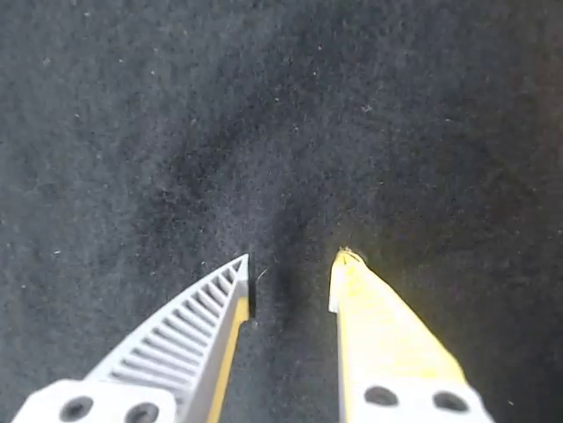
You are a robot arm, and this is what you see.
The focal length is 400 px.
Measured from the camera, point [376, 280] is 11 cm away.
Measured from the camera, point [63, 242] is 14 cm away.
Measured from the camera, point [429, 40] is 12 cm away.
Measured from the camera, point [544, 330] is 13 cm away.
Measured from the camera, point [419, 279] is 13 cm away.
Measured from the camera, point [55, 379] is 15 cm away.
